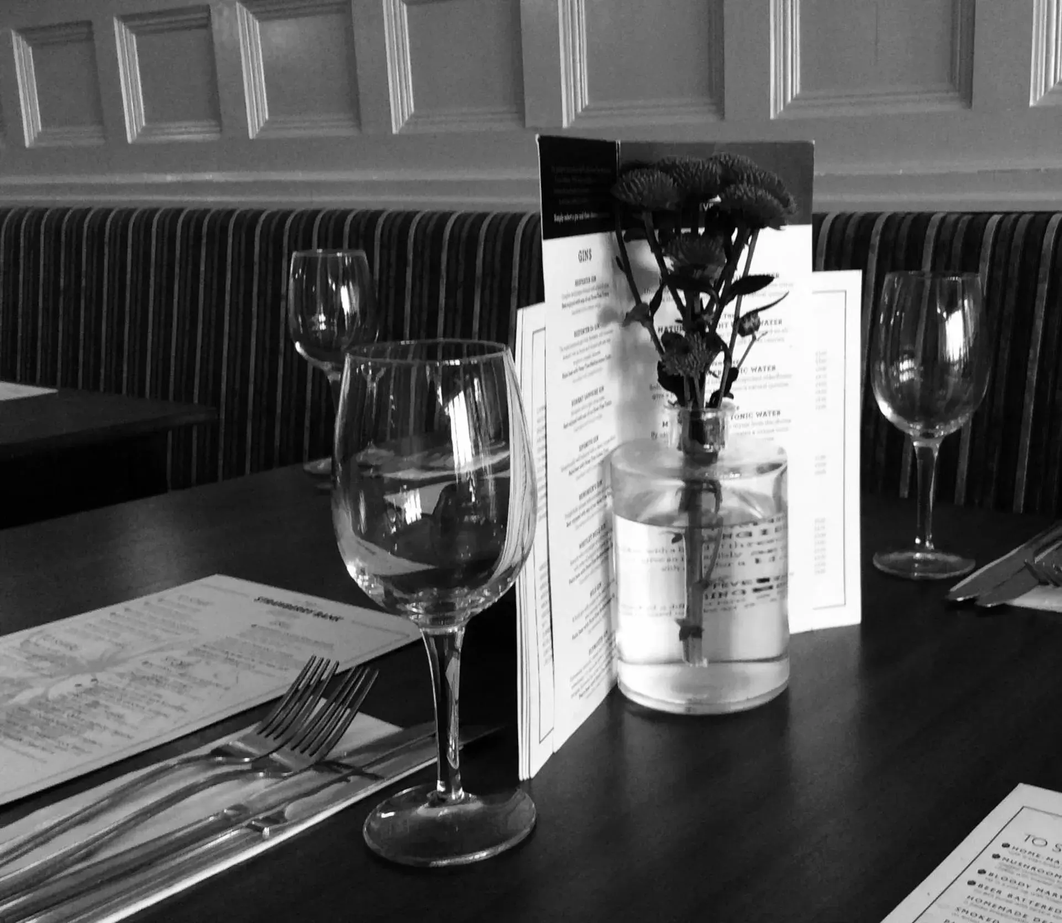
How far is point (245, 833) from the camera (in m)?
0.55
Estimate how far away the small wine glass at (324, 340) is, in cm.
138.9
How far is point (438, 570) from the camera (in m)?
0.52
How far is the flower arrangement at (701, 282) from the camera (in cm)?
67.2
